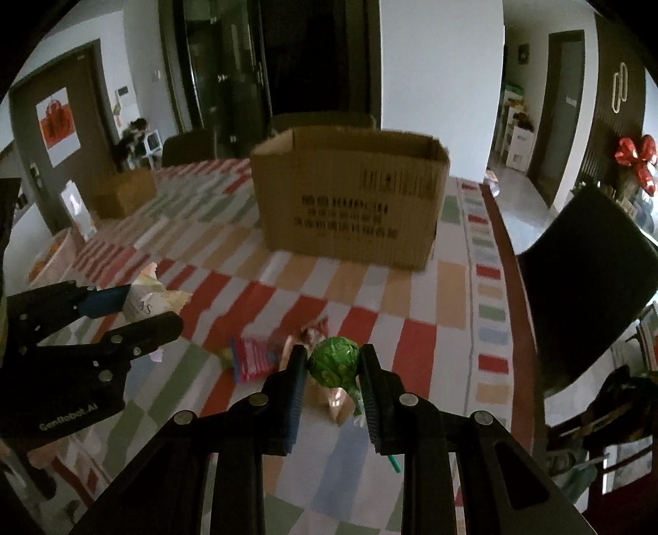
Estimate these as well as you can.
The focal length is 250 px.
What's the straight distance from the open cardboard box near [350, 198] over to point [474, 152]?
~123.4 cm.
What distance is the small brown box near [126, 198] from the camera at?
~52.9 cm.
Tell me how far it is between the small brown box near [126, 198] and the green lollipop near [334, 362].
~79.5 cm.
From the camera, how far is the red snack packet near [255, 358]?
~23.4 cm.
